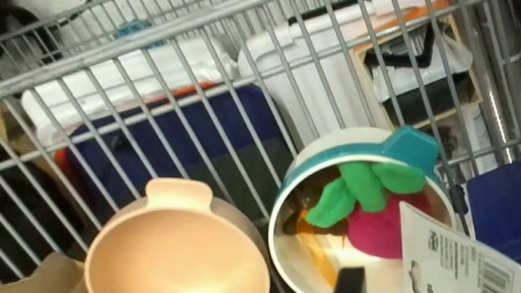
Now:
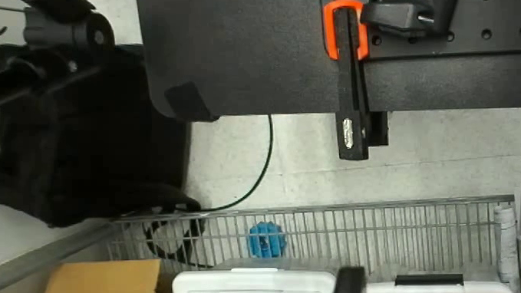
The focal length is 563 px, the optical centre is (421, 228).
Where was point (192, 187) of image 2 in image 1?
[22, 0]
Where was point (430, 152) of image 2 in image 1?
out of view
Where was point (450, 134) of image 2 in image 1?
out of view
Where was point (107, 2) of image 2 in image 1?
out of view
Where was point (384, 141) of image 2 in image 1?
out of view
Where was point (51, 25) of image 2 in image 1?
out of view
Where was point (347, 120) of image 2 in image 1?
out of view
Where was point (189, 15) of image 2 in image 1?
out of view
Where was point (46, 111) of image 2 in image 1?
out of view
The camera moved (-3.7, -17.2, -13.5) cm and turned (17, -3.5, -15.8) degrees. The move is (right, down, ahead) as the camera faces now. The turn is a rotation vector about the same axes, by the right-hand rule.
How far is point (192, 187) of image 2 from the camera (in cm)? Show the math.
Same point in image 1: (22, 0)
Lens distortion: small
Without the rotation = (22, 0) rotated by (-17, 3.5, 15.8) degrees = (149, 100)
Shift in y = 100 - 187 = -87 px
Pixels from centre = 100 - 228 = -128 px
Depth = (focal length · move down - pixels from centre · move ahead) / shift = (563 · (-17.2) - (-128) · (-13.5)) / (-87) = (-9683.6 - 1728) / (-87) = -11411.6 / (-87) = 131.2 cm
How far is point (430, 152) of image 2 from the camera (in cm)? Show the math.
Same point in image 1: out of view, so can't triangulate
Depth ≈ 121.2 cm
